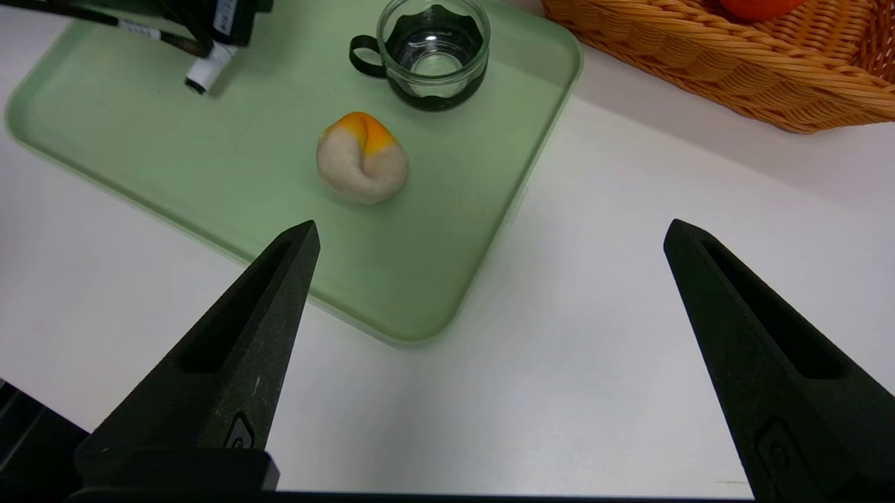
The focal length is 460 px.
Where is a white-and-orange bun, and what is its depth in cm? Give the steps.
Pixel: (361, 158)
Edge pixels: (333, 123), (387, 198)
Apparent size = √((387 − 333)² + (198 − 123)²) = 92 px
Actual size ≈ 5.9 cm
Distance = focal length × actual size / apparent size = 460 × 5.9 / 92 = 29.5 cm
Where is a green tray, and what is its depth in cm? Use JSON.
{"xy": [203, 158], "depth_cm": 33.9}
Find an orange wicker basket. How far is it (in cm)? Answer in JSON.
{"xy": [797, 68], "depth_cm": 25.0}
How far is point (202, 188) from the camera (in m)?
0.333
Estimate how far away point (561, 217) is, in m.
0.323
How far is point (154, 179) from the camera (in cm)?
33.6
